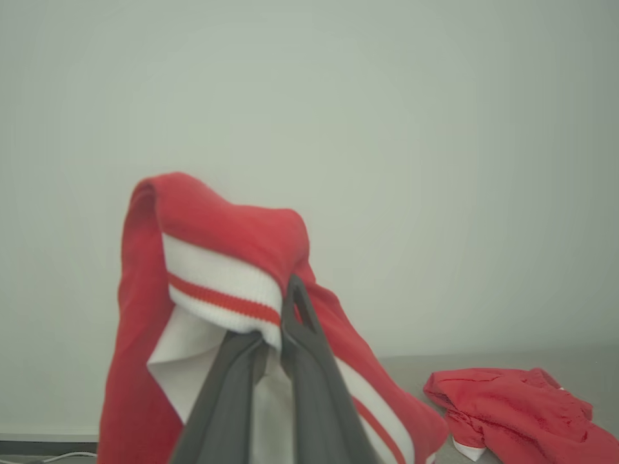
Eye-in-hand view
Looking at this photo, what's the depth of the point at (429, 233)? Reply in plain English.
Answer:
The camera sees the point at (429, 233) at a depth of 69 centimeters.
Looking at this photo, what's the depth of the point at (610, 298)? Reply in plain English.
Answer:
The camera sees the point at (610, 298) at a depth of 80 centimeters.
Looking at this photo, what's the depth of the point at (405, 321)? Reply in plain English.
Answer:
The camera sees the point at (405, 321) at a depth of 73 centimeters.
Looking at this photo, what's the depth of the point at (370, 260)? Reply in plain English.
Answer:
The camera sees the point at (370, 260) at a depth of 69 centimeters.
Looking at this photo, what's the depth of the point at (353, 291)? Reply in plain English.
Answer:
The camera sees the point at (353, 291) at a depth of 70 centimeters.
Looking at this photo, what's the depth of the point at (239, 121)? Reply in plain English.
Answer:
The camera sees the point at (239, 121) at a depth of 59 centimeters.
